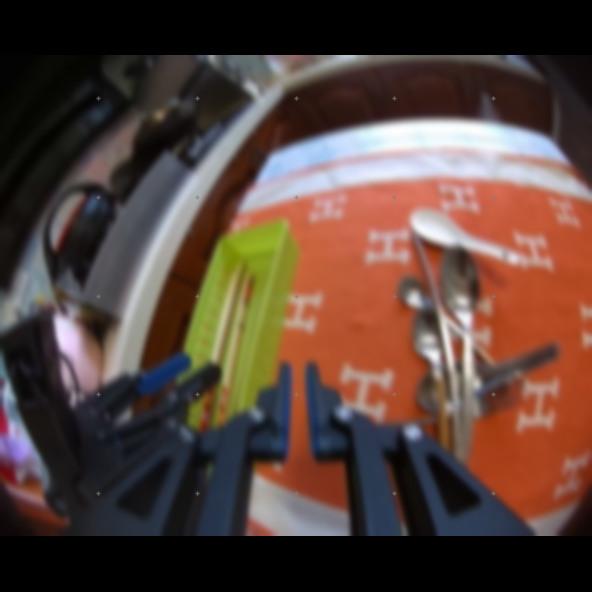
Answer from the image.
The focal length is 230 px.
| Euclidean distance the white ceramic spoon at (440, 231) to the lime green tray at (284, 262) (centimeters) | 17.3 |
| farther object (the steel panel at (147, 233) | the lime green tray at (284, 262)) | steel panel |
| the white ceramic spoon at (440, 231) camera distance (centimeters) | 18.7 |
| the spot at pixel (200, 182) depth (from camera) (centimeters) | 36.9 |
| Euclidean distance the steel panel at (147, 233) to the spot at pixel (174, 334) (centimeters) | 20.2 |
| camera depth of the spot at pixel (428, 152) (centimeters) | 23.0 |
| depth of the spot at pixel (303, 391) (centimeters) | 21.5 |
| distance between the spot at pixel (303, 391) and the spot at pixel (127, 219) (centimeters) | 41.3 |
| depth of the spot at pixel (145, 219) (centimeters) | 33.6 |
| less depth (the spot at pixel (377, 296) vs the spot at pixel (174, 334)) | spot at pixel (377, 296) |
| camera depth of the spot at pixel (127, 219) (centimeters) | 30.4 |
